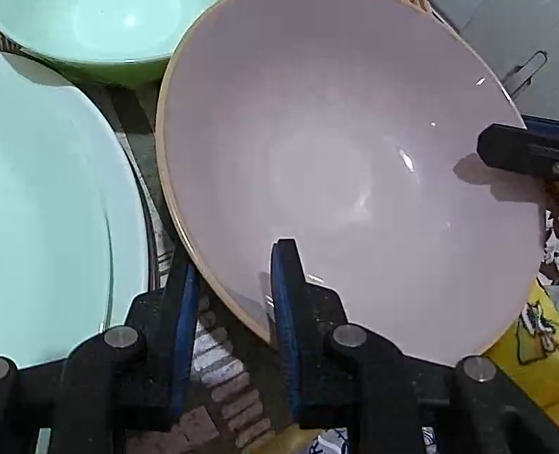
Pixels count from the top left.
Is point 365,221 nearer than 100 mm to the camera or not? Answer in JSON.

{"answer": false}

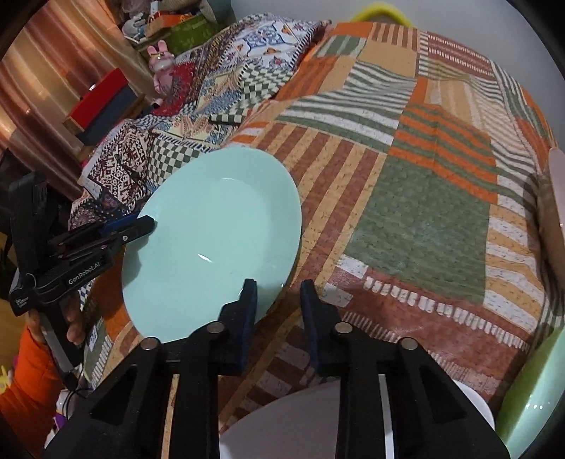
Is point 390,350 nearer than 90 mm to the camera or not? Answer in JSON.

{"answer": true}

